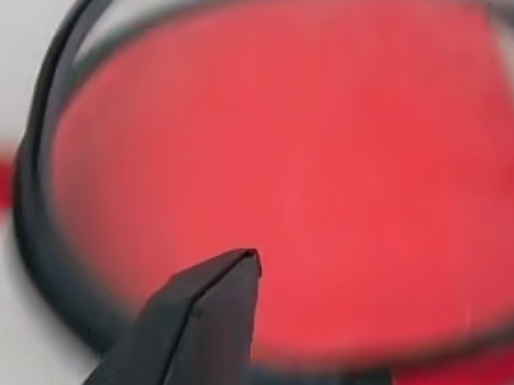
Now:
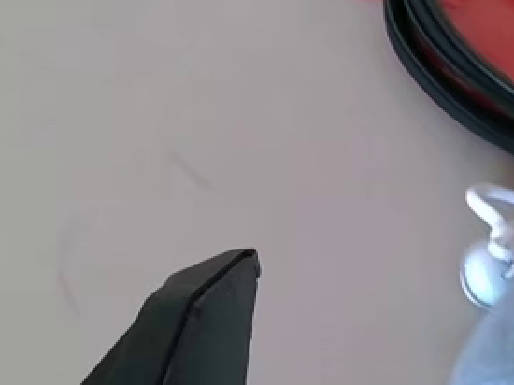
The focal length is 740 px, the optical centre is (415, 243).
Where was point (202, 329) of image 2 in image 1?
on the gripper
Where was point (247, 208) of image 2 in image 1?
out of view
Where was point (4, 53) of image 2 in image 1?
out of view
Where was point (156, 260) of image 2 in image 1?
out of view
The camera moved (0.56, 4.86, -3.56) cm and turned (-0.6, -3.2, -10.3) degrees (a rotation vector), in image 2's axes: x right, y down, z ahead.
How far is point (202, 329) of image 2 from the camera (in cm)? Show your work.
Match in image 1: it moves with the camera, so can't triangulate
Estimated depth ≈ 9.7 cm
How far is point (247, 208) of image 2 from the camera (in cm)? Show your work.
Match in image 1: out of view, so can't triangulate
Estimated depth ≈ 23.0 cm
